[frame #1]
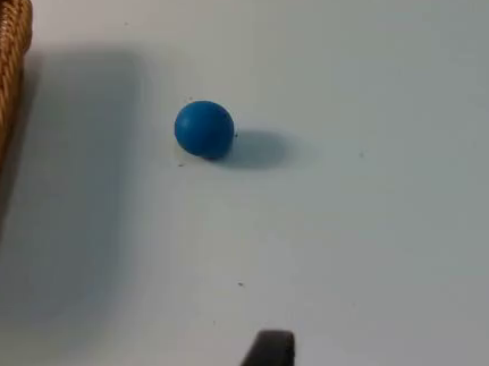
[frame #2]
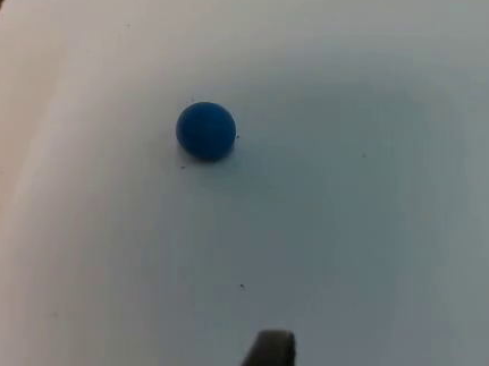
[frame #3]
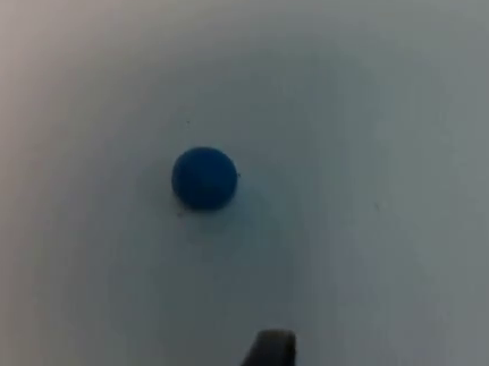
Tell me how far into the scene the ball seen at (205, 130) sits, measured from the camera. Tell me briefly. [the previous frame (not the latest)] It's roughly 48.7 cm from the lens.
